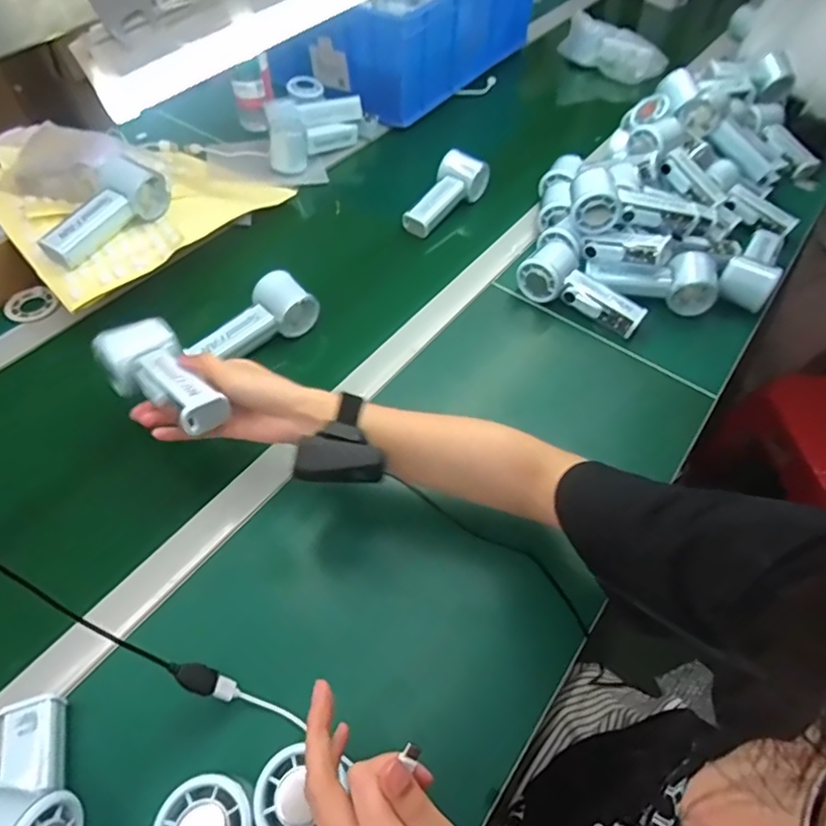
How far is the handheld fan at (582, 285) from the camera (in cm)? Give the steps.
Endpoints: (530, 256), (629, 337)
Real size ~ 15.2 cm
Size in the image = sqrt((629 - 530)**2 + (337 - 256)**2) = 128 px
Focal length ~ 570 px
Depth = focal length * real size / size in the image = 570 * 15.2 / 128 = 67.7 cm
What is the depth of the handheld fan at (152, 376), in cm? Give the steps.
Endpoints: (118, 326), (204, 436)
Real size ~ 12.2 cm
Size in the image = sqrt((204 - 118)**2 + (436 - 326)**2) = 140 px
Depth = focal length * real size / size in the image = 570 * 12.2 / 140 = 49.7 cm
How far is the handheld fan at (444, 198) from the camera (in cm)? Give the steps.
Endpoints: (475, 158), (419, 238)
Real size ~ 13.7 cm
Size in the image = sqrt((475 - 419)**2 + (238 - 158)**2) = 98 px
Depth = focal length * real size / size in the image = 570 * 13.7 / 98 = 79.7 cm
